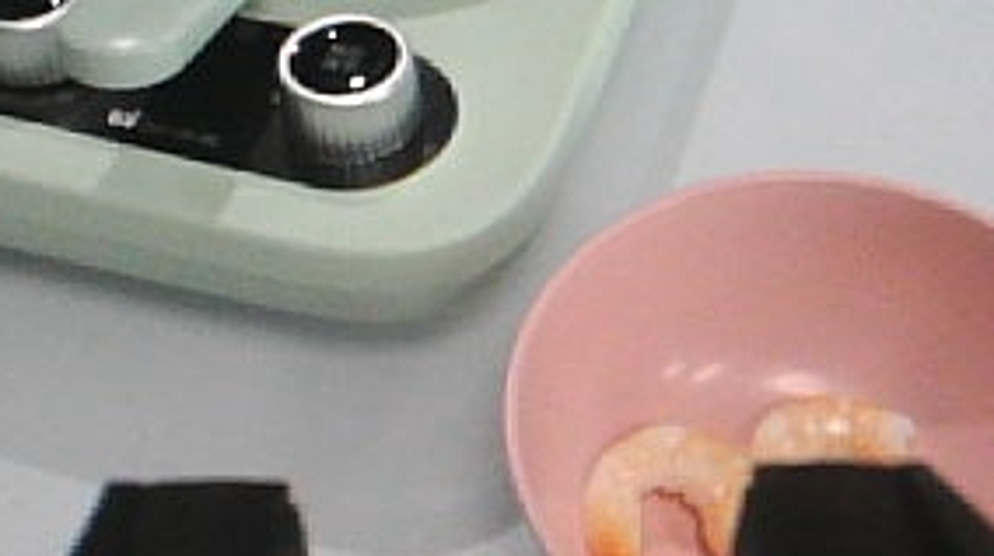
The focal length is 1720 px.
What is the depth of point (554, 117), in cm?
41.0
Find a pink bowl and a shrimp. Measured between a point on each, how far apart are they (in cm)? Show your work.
Pink bowl: pixel (750, 291), depth ≈ 39.9 cm
Shrimp: pixel (820, 428), depth ≈ 39.6 cm
Difference in the image plane ≈ 3.4 cm
Depth difference = 39.9 - 39.6 = 0.3 cm
Total distance = √(difference in the image plane² + depth difference²) = √(3.4² + 0.3²) = 3.4 cm
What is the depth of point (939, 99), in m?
0.494
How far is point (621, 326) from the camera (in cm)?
38.8
